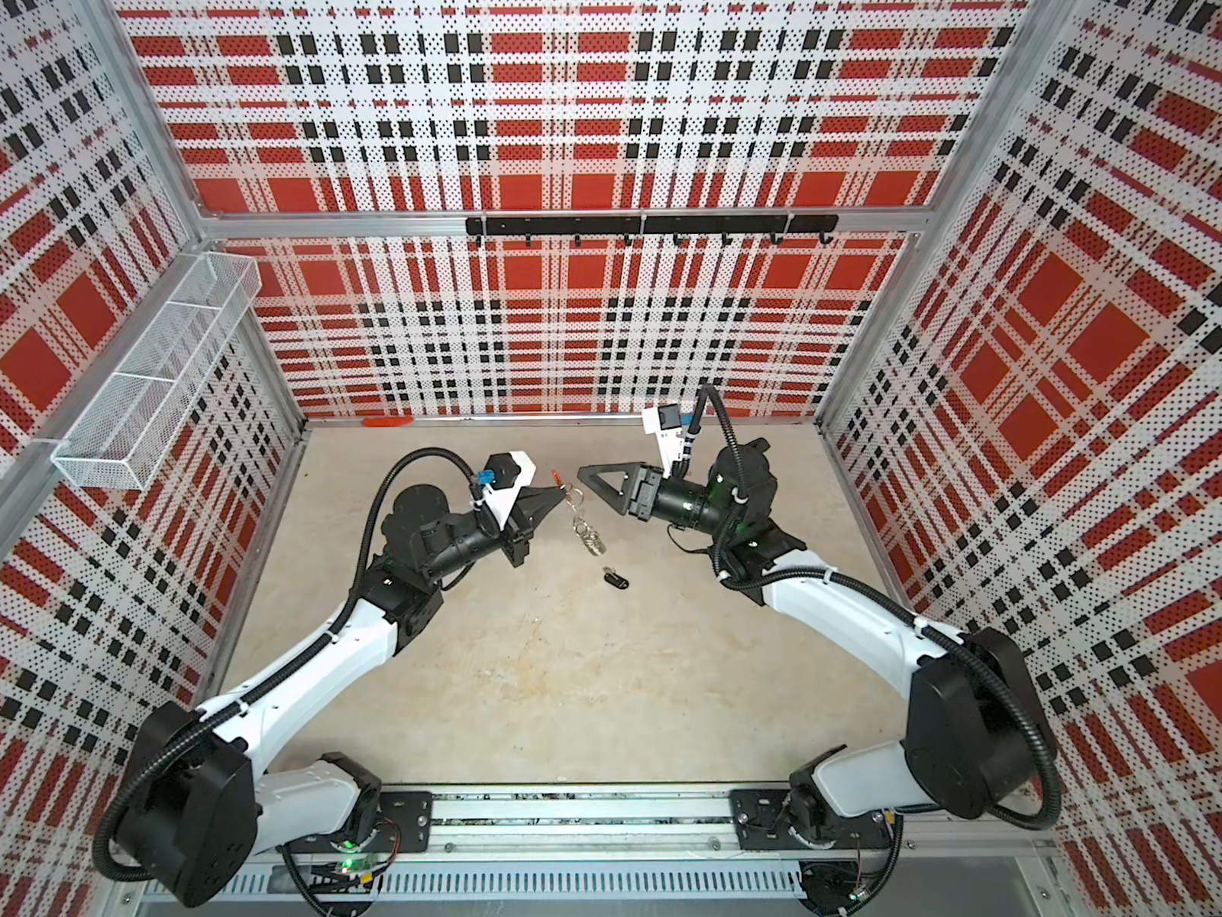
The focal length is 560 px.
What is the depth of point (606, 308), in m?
1.092
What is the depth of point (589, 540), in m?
0.739
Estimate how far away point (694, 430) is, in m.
0.699
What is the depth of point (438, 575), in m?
0.644
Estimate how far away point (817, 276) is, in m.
1.025
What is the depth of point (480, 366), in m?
1.207
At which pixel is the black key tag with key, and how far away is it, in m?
(612, 576), 0.989 m
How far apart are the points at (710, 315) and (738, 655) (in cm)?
63.8
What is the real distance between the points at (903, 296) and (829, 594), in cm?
73.1
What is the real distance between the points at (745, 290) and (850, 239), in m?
0.183
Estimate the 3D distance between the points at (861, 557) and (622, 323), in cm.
62.7
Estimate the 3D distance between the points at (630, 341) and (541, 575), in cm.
51.5
